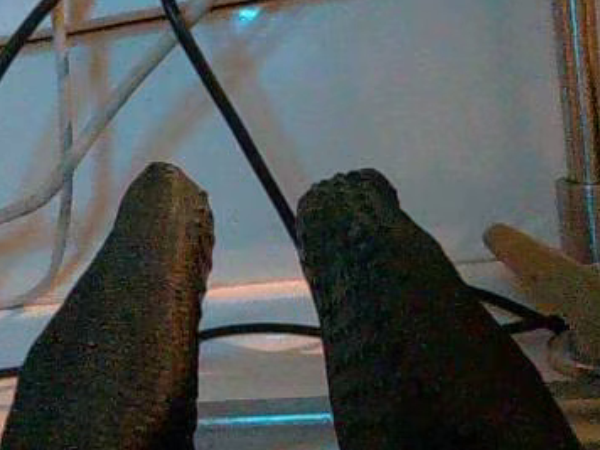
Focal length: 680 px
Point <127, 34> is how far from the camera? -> Approximately 350 millimeters.
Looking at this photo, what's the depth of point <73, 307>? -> Approximately 71 millimeters.
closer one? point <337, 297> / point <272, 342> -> Point <337, 297>.
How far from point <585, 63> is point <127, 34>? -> Approximately 224 millimeters.
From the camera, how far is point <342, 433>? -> Approximately 81 millimeters.
